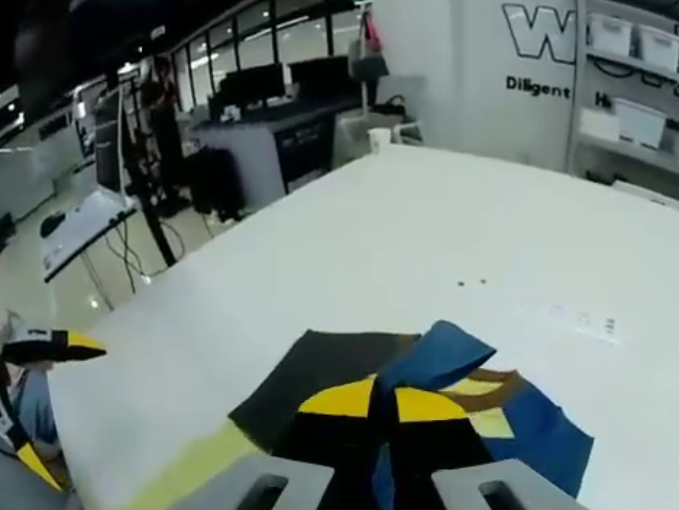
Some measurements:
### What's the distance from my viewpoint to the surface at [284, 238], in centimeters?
Approximately 57.6 cm.

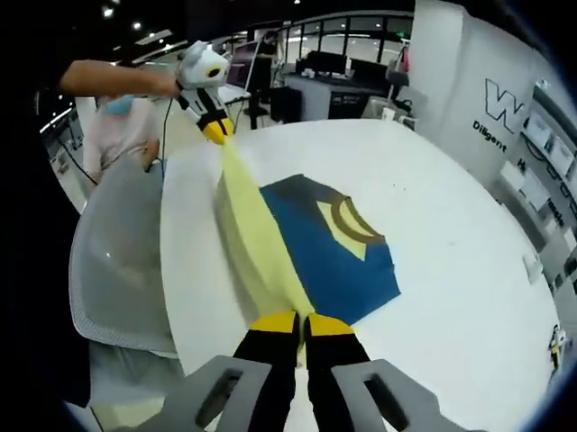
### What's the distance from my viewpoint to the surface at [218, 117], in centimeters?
Approximately 27.3 cm.

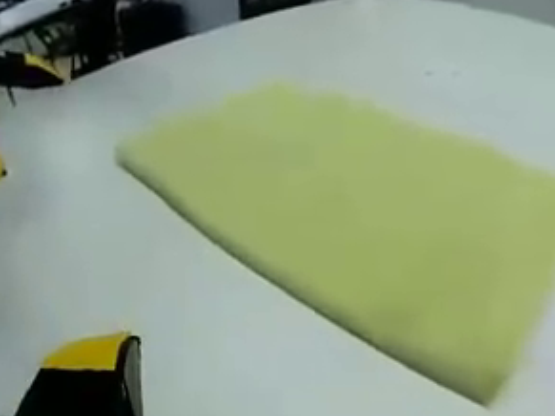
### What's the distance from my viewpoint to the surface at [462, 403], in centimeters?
Approximately 16.3 cm.

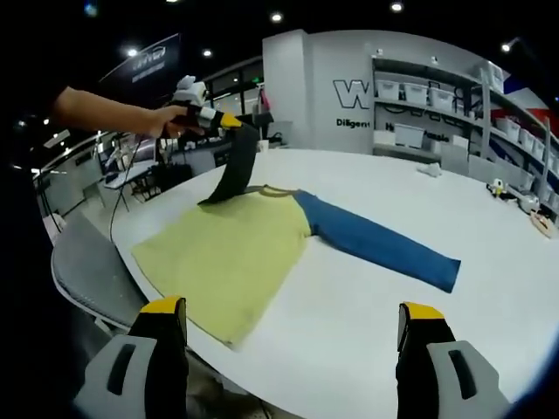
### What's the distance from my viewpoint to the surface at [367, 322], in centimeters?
Approximately 18.6 cm.

